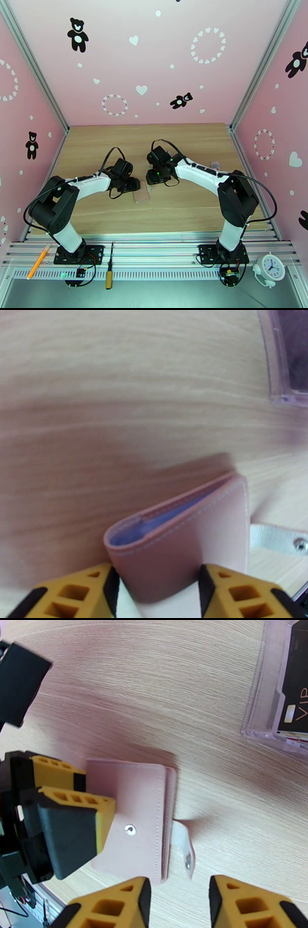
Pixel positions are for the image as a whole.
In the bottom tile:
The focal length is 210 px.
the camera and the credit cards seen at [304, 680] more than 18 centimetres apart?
No.
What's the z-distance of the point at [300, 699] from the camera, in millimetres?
About 86 millimetres.
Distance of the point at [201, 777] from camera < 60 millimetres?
No.
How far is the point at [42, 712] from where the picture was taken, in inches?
Estimated at 8.7 inches.
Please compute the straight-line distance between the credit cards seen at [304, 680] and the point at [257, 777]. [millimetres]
Somewhere around 77 millimetres.
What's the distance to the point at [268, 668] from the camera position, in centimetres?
Approximately 12.2 centimetres.
